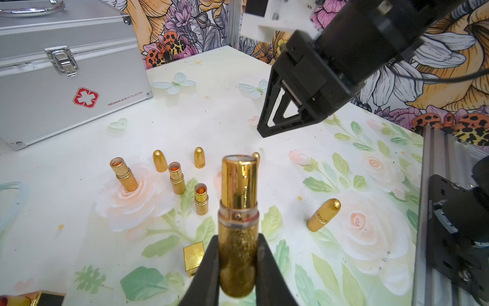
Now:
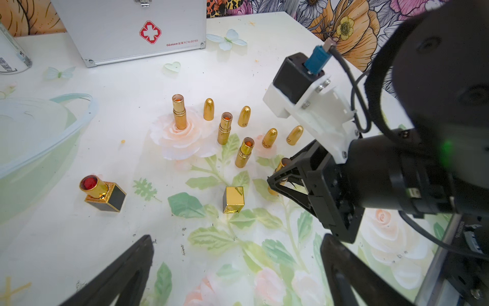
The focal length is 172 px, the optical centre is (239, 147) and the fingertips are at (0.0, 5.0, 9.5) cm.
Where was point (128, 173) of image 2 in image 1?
[68, 264]
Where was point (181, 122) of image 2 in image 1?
[129, 184]
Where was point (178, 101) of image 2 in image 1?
[117, 165]
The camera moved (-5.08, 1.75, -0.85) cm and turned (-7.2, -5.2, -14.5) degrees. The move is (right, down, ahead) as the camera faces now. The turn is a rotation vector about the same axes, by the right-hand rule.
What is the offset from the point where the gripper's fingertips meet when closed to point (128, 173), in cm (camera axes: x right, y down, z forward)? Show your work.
In image 1: (68, 264)
Lens distortion: small
Corrected for the turn = (68, 264) rotated by (7.2, 5.2, 14.5) degrees = (87, 190)
Shift in x = 87 - 128 = -41 px
Pixels from centre = 87 - 239 = -152 px
Depth = (focal length * move right - pixels from centre * move ahead) / shift = (172 * (-5.08) - (-152) * (-0.85)) / (-41) = (-873.76 - 129.2) / (-41) = -1002.96 / (-41) = 24.5 cm
Right of the camera ≈ -15.8 cm
Down from the camera ≈ 3.4 cm
Offset = (right, down, depth) - fingertips = (-15.8, 3.4, 24.5) - (0.0, 5.0, 9.5) = (-15.8, -1.6, 15.0) cm
Would closing now pinch that exact spot? no
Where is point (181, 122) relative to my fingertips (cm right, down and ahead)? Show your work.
In image 1: (129, 184)
Lens distortion: small
Corrected for the turn = (129, 184) rotated by (7.2, 5.2, 14.5) degrees = (148, 136)
Shift in x = 148 - 181 = -33 px
Pixels from centre = 148 - 239 = -91 px
Depth = (focal length * move right - pixels from centre * move ahead) / shift = (172 * (-5.08) - (-91) * (-0.85)) / (-33) = (-873.76 - 77.35) / (-33) = -951.11 / (-33) = 28.8 cm
Right of the camera ≈ -9.6 cm
Down from the camera ≈ -3.9 cm
Offset = (right, down, depth) - fingertips = (-9.6, -3.9, 28.8) - (0.0, 5.0, 9.5) = (-9.6, -8.9, 19.3) cm
Would closing now pinch that exact spot? no
